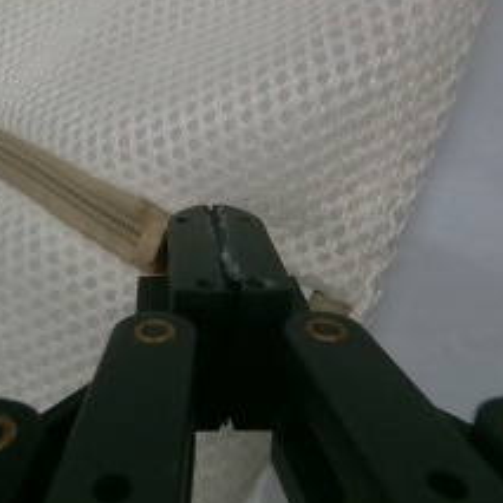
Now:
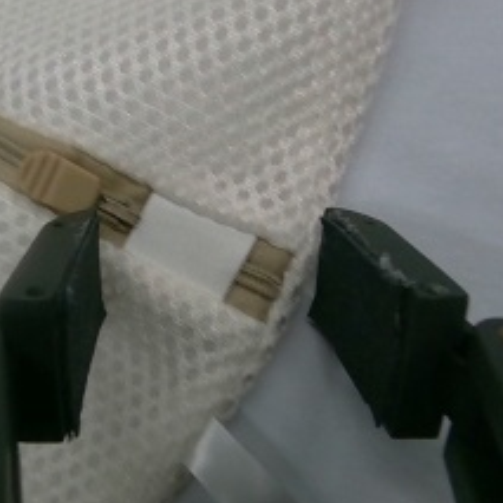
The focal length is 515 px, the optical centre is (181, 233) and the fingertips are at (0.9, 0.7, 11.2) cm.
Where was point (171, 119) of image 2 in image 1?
[234, 176]
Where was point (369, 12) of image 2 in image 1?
[431, 73]
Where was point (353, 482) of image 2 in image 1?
out of view
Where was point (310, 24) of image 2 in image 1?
[371, 87]
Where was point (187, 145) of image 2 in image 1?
[249, 200]
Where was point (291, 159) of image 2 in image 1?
[350, 215]
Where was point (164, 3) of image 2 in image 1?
[230, 66]
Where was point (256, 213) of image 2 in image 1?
[313, 267]
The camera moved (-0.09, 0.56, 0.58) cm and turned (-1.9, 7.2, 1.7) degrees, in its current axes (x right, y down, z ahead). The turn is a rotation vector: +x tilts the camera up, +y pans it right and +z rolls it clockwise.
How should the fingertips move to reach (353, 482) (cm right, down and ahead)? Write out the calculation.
Same point in image 1: out of view, so can't triangulate
Estimated depth ≈ 11.8 cm
Right of the camera = (x - centre x) × depth / focal length = (353 - 181) × 11.8 / 515 = 3.9 cm
Down from the camera = (y - centre y) × depth / focal length = (482 - 233) × 11.8 / 515 = 5.7 cm
From the fingertips = (right, down, depth) - fingertips = (3.9, 5.7, 11.8) - (0.9, 0.7, 11.2) = (3.0, 5.0, 0.6) cm
Is that point where the fingertips would close? no
